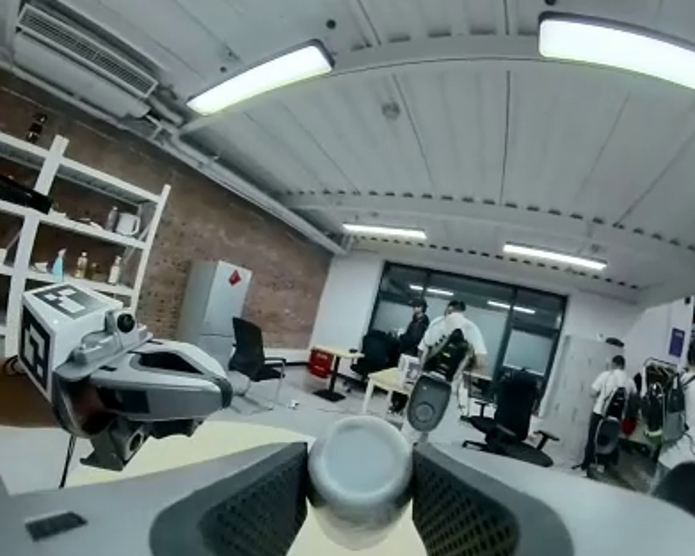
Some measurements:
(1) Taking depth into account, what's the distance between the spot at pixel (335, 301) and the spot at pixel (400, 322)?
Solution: 56.6in
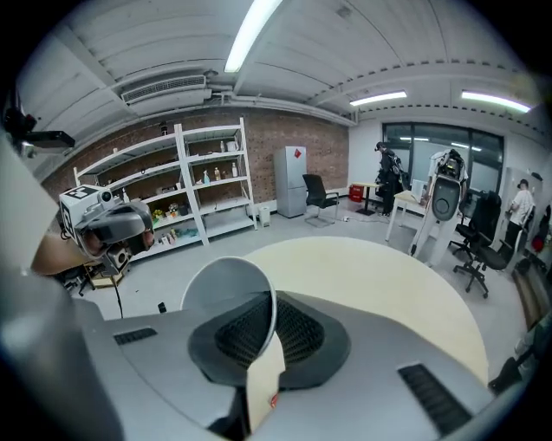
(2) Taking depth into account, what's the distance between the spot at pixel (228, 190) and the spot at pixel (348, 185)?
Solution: 173.3in
